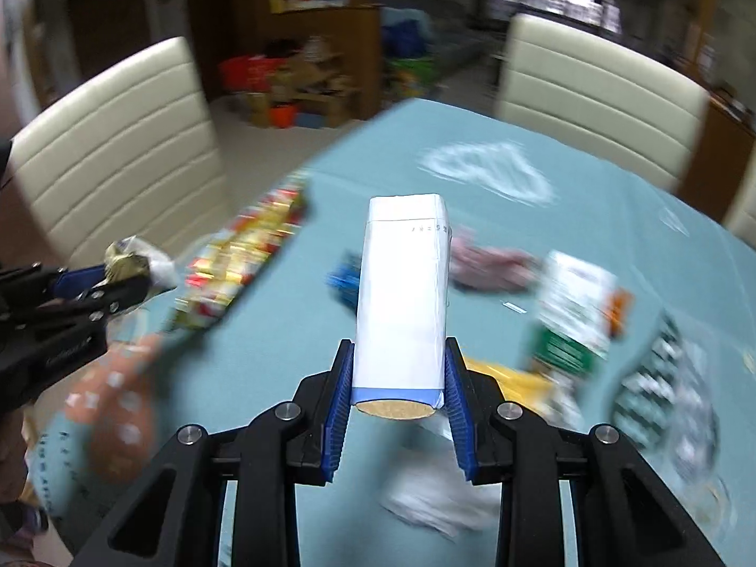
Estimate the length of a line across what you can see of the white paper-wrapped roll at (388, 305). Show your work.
Actual size: about 3.2 cm
Endpoints: (357, 304), (445, 308)
Size in the image = sqrt((445 - 357)^2 + (308 - 304)^2) = 88 px
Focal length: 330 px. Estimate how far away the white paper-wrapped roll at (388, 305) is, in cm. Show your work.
Distance = focal length * actual size / size in the image = 330 * 3.2 / 88 = 12.0 cm
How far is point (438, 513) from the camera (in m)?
0.153
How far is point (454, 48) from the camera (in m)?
2.821
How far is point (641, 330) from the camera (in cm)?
23.7
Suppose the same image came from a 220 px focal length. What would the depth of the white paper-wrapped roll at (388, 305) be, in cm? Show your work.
Distance = focal length * actual size / size in the image = 220 * 3.2 / 88 = 8.0 cm
